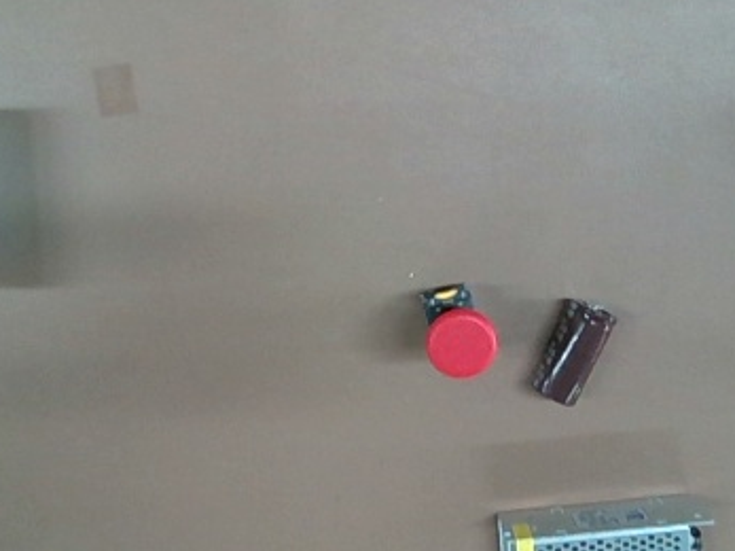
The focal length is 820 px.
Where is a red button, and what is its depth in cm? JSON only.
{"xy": [462, 335], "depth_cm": 43.3}
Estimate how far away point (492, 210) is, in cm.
50.3
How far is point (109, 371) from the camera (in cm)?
53.0
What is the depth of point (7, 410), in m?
0.537
